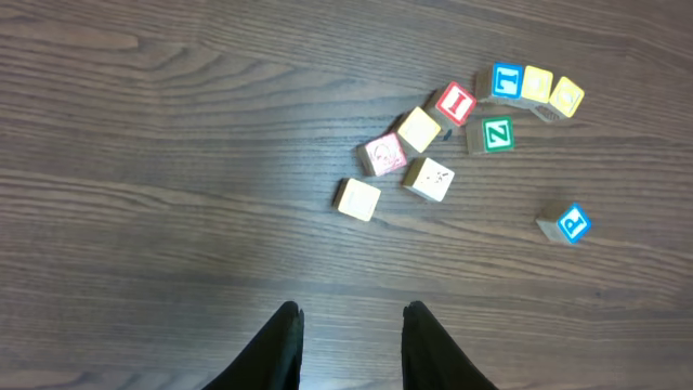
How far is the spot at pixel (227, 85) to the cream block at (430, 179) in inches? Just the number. 7.7
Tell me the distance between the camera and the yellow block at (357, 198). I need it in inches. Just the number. 11.8
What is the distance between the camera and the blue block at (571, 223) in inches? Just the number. 13.4
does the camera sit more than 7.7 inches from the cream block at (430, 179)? yes
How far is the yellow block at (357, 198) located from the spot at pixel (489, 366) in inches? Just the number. 9.3
